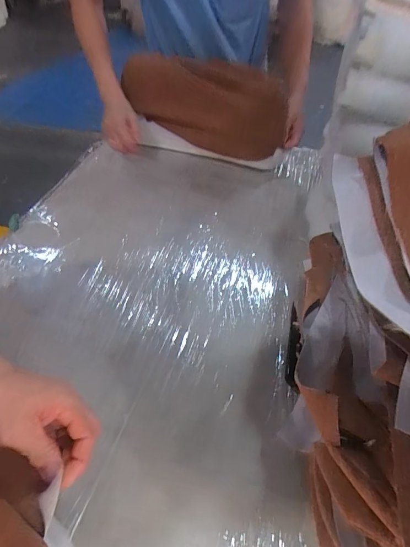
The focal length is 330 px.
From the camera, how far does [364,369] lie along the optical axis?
12.38 inches

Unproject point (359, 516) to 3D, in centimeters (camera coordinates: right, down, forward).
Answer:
(11.6, 18.3, 25.1)

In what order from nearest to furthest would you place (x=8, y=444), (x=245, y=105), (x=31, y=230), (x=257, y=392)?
1. (x=8, y=444)
2. (x=257, y=392)
3. (x=31, y=230)
4. (x=245, y=105)

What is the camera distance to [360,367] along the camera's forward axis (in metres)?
0.32

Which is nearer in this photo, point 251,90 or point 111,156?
point 251,90

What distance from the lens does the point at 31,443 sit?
30.5cm

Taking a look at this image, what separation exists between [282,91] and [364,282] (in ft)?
2.12

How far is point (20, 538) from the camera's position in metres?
0.27

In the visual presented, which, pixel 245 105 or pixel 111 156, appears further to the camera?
pixel 111 156

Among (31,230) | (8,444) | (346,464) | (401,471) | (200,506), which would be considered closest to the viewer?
(401,471)

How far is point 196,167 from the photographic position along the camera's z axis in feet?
3.09

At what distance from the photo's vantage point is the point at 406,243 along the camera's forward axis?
285mm

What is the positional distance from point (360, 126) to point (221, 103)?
16.39 inches

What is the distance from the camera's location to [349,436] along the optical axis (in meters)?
0.27

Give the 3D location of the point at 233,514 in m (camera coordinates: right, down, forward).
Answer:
(0.033, 0.273, 0.379)

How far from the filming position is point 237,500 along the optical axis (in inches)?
15.26

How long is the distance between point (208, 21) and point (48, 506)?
0.94 metres

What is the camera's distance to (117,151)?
0.89 m

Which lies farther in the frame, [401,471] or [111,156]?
[111,156]

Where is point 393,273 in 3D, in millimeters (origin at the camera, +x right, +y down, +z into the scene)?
(160, 0, 283)

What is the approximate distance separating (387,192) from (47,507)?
0.41 metres

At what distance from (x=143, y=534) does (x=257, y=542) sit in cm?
12.5

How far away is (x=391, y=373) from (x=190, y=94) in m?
0.79
